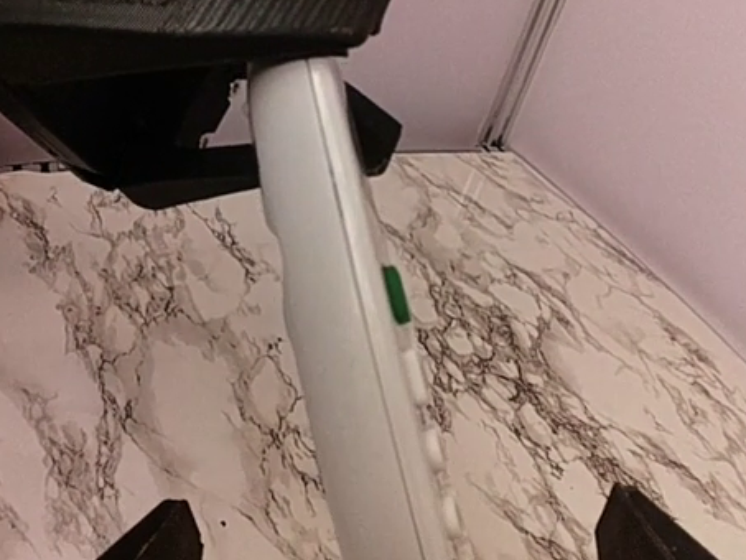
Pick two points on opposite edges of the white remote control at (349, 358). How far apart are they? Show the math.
Actual size ≈ 1.9 cm
Opposite edges: (299, 371), (416, 341)
Apparent size = √((416 − 299)² + (371 − 341)²) = 121 px
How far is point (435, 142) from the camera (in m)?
0.859
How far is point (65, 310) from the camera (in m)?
0.353
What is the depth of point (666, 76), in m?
0.647
